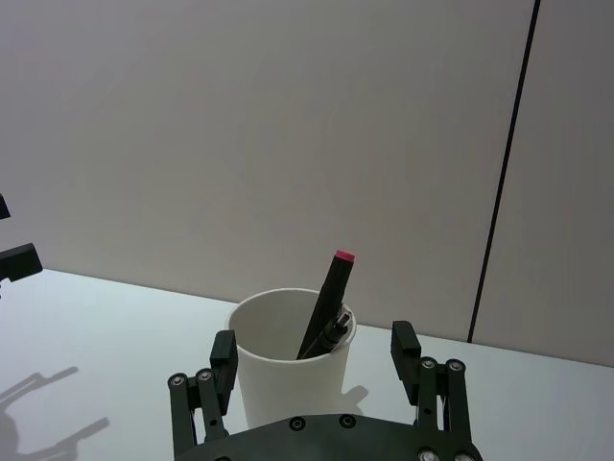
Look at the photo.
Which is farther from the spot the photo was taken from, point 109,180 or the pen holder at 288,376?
It would be point 109,180.
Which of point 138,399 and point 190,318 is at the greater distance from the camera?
That would be point 190,318.
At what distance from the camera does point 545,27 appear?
I'd say 300 millimetres.
